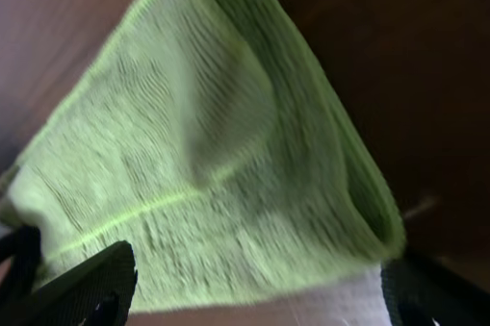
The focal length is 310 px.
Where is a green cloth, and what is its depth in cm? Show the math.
Location: (195, 158)
Edge pixels: (117, 26), (247, 302)
Size in the image = sqrt((247 - 117)**2 + (302 - 26)**2) = 305 px
Physical size ~ 12.8 cm
Distance from the camera = focal length * physical size / size in the image = 310 * 12.8 / 305 = 13.0 cm
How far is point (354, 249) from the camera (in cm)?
9.3
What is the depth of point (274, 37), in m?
0.097
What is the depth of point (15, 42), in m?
0.210
